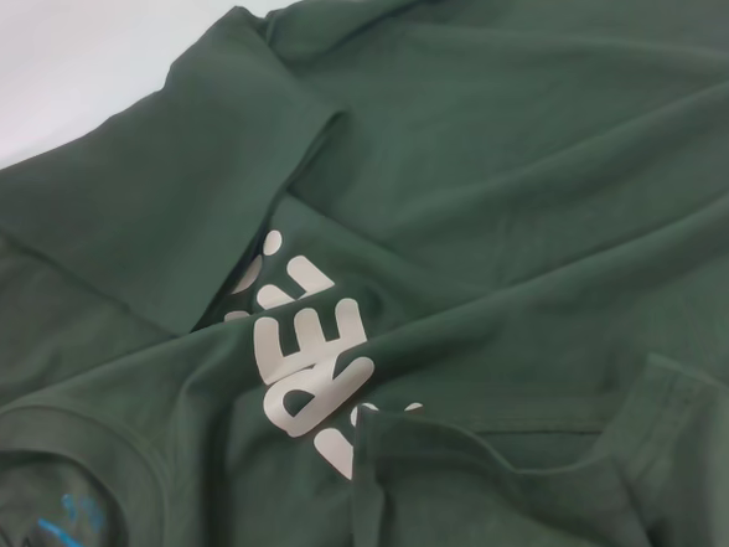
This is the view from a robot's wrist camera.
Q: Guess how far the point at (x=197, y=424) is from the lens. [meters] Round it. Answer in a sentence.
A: The point at (x=197, y=424) lies at roughly 0.34 m from the camera.
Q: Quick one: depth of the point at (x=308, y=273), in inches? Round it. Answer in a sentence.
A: Looking through the camera, the point at (x=308, y=273) is about 15 in away.
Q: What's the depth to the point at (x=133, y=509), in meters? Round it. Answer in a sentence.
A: The point at (x=133, y=509) has a depth from the camera of 0.33 m.
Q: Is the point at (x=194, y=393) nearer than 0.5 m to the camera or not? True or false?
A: True.
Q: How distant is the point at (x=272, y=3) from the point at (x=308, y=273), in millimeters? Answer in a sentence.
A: The point at (x=272, y=3) lies at a distance from the point at (x=308, y=273) of about 233 mm.
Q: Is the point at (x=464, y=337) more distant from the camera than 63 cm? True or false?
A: False.
